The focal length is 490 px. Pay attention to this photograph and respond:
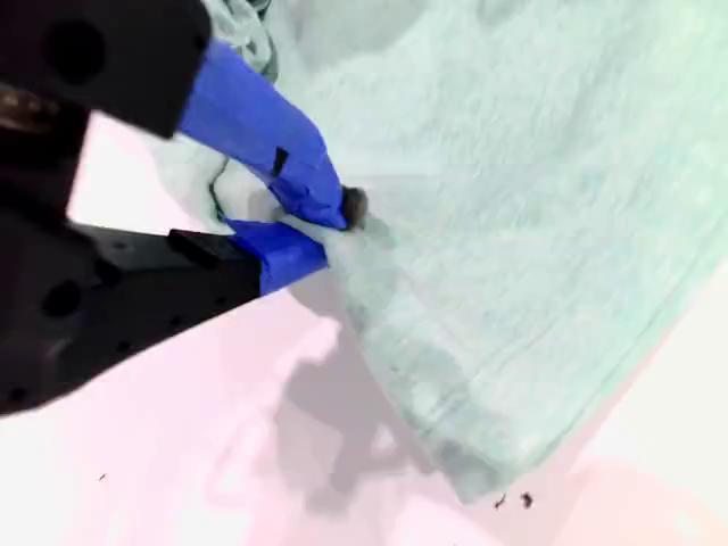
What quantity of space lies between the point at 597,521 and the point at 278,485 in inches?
3.79

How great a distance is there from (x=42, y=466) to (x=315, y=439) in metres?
0.171

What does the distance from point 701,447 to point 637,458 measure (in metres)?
0.012

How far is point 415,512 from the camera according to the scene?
0.132m

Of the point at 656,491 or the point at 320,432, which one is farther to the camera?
the point at 320,432

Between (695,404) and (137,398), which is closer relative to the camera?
(695,404)

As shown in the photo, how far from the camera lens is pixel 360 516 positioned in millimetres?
141

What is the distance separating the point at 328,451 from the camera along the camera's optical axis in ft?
0.494

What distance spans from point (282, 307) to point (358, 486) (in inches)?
2.63

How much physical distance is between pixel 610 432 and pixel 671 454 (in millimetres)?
12

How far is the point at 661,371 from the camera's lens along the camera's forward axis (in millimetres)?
107

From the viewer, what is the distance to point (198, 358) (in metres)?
0.191

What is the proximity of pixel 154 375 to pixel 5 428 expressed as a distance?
131 millimetres

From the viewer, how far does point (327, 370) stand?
15.6 cm

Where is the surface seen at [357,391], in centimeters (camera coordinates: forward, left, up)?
(14.8, 1.0, -4.3)

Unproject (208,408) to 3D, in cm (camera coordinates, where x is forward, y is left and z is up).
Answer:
(18.3, 6.6, -5.9)

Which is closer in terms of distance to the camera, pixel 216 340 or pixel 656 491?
pixel 656 491

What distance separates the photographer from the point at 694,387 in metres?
0.104

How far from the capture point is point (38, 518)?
0.233 meters

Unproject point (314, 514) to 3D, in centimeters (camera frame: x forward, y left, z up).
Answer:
(15.0, 2.2, -8.3)

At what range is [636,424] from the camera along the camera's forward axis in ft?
0.356
